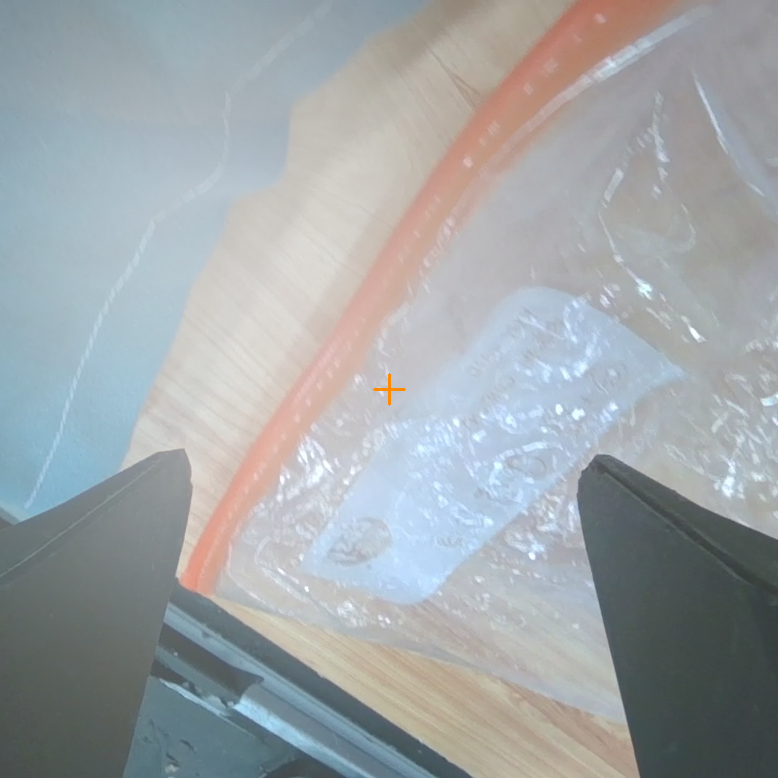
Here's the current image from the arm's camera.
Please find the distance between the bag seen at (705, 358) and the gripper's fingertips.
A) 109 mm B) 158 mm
A

